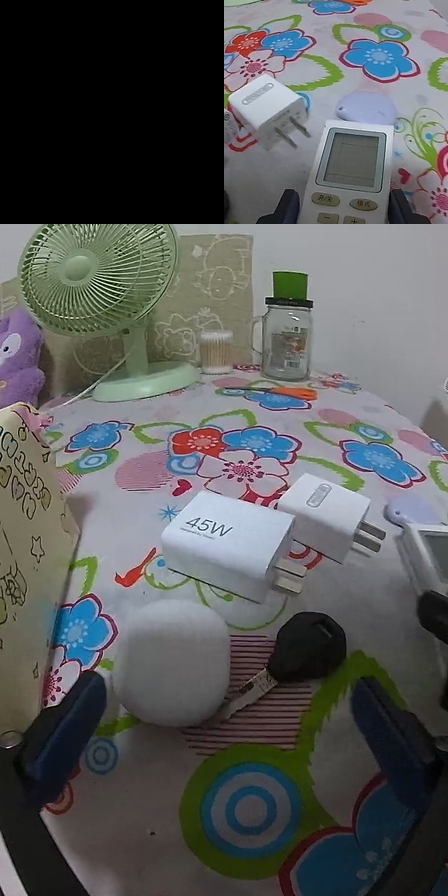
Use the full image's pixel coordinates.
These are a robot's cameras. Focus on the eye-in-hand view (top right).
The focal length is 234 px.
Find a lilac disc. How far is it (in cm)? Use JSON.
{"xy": [366, 108], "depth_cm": 17.1}
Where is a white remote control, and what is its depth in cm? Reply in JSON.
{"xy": [345, 210], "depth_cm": 10.9}
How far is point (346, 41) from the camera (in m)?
0.25
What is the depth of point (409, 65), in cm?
22.1
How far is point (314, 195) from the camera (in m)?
0.12
